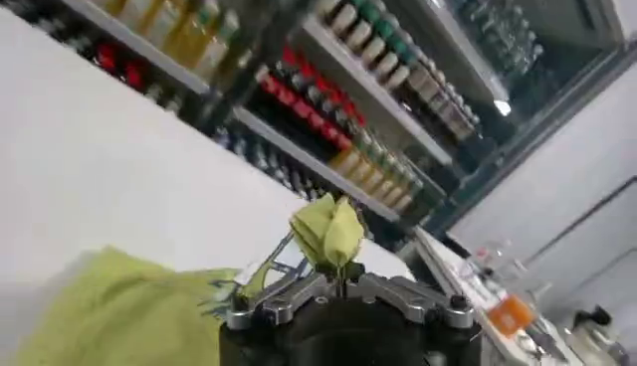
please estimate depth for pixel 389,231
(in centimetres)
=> 154.9 centimetres
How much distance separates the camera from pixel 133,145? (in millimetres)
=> 411 millimetres
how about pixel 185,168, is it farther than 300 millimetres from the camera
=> yes
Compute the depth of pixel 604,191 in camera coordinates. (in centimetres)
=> 268.7 centimetres
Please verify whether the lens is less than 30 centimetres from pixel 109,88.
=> no
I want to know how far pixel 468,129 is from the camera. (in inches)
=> 55.5 inches
